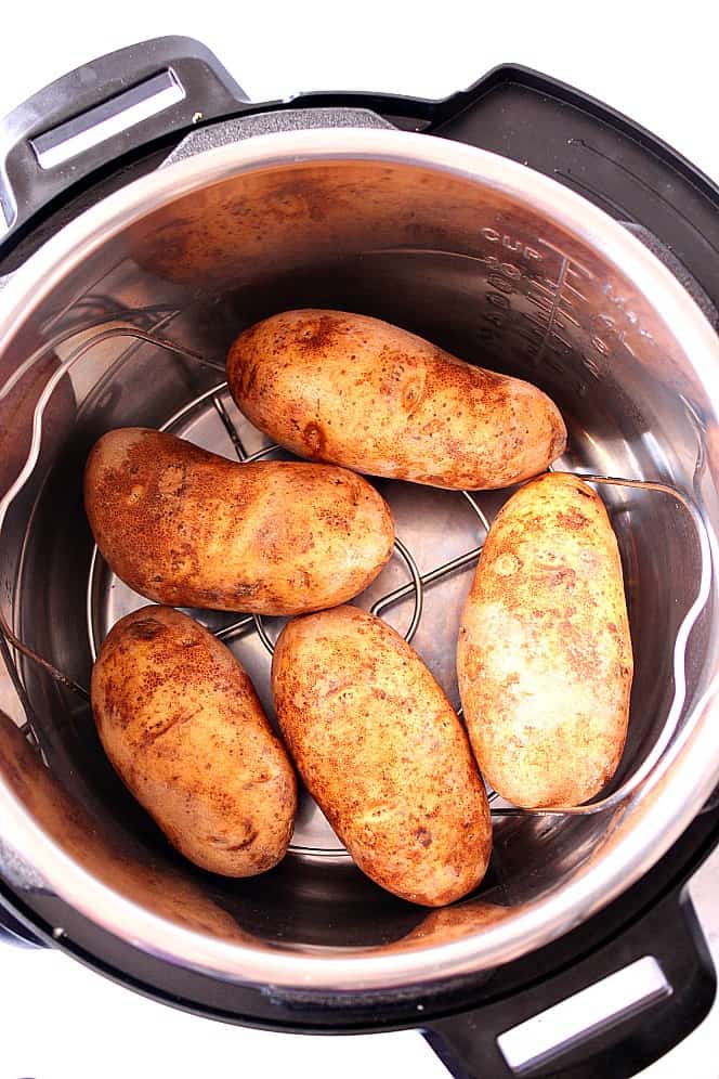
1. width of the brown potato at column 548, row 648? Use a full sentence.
Width-wise, the brown potato at column 548, row 648 comes in at 5.6 cm.
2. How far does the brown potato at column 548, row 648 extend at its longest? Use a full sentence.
Physically, the brown potato at column 548, row 648 is about 11.0 cm in length.
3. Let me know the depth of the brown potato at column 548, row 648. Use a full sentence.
The z-distance from the camera to the brown potato at column 548, row 648 is 46.8 cm.
